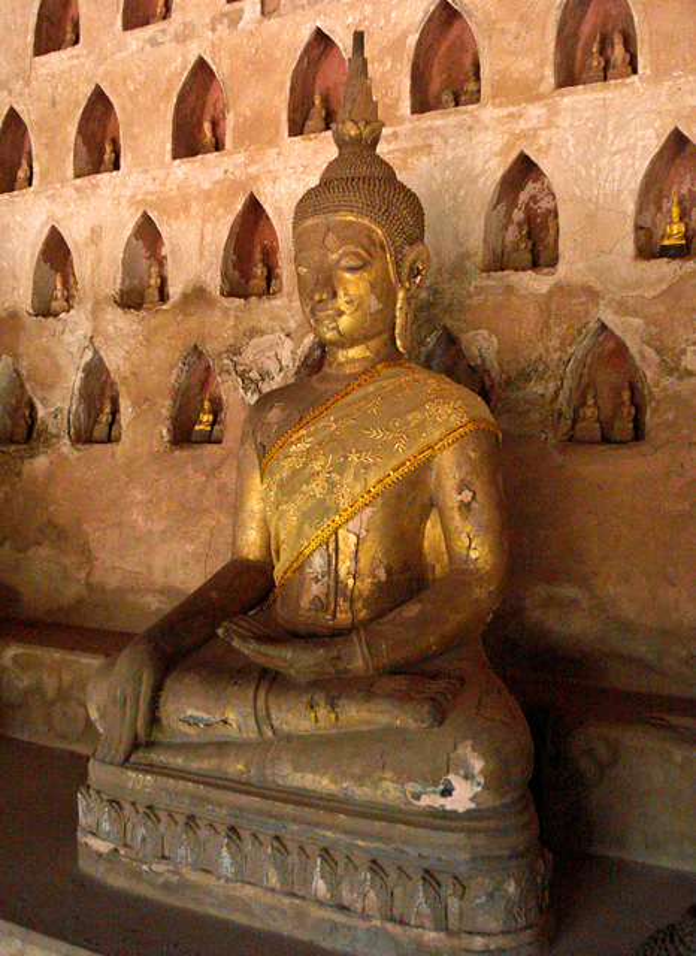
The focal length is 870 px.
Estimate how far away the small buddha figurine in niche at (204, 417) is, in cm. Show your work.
Opposite edges: (208, 394), (195, 443)
Physical size ~ 21.3 cm
Apparent size = sqrt((208 - 195)**2 + (443 - 394)**2) = 51 px
Depth = focal length * physical size / apparent size = 870 * 21.3 / 51 = 363.4 cm
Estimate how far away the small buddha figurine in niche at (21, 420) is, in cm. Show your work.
Opposite edges: (28, 396), (18, 444)
Physical size ~ 23.1 cm
Apparent size = sqrt((28 - 18)**2 + (444 - 396)**2) = 49 px
Depth = focal length * physical size / apparent size = 870 * 23.1 / 49 = 410.1 cm
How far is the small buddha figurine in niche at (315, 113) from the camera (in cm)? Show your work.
Opposite edges: (319, 91), (304, 135)
Physical size ~ 18.3 cm
Apparent size = sqrt((319 - 304)**2 + (135 - 91)**2) = 46 px
Depth = focal length * physical size / apparent size = 870 * 18.3 / 46 = 346.1 cm
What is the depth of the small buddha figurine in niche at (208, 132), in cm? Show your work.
Opposite edges: (207, 115), (209, 153)
Physical size ~ 16.1 cm
Apparent size = sqrt((209 - 207)**2 + (153 - 115)**2) = 38 px
Depth = focal length * physical size / apparent size = 870 * 16.1 / 38 = 368.6 cm
